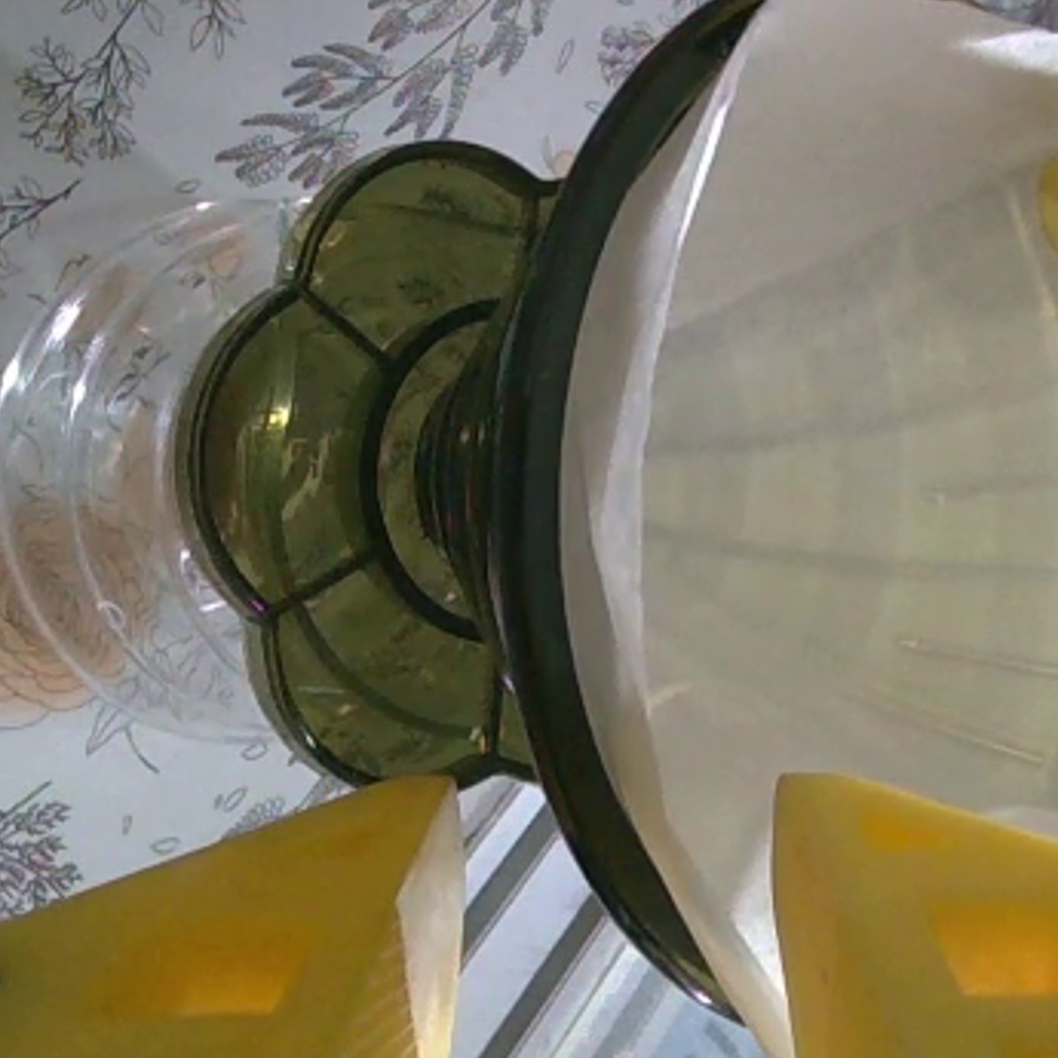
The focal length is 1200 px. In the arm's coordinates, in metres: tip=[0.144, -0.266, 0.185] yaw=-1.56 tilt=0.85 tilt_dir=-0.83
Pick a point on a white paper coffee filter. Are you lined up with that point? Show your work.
White paper coffee filter: pixel (866, 452)
Where the gripper would land if it went straight down: (622, 828)
Error right in the image ≈ 0.059 m
Error up in the image ≈ 0.030 m
Image right, in the arm's axes = (cos(yaw), sin(yaw)) = (cos(-1.56), sin(-1.56)) = (0.011, -1.000)
Image up, in the arm's axes = (-sin(yaw), cos(yaw)) = (1.000, 0.011)
Move = error right * image right + error up * image up = 0.059 * (0.011, -1.000) + 0.030 * (1.000, 0.011) = (0.031, -0.059) m
New position = tip + move = (0.144, -0.266) + (0.031, -0.059) = (0.175, -0.325) m
Length of the move = sqrt(0.031^2 + (-0.059)^2) = 0.067 m
Lined up (within 0.02 m)? 0.067 >= 0.02, so no
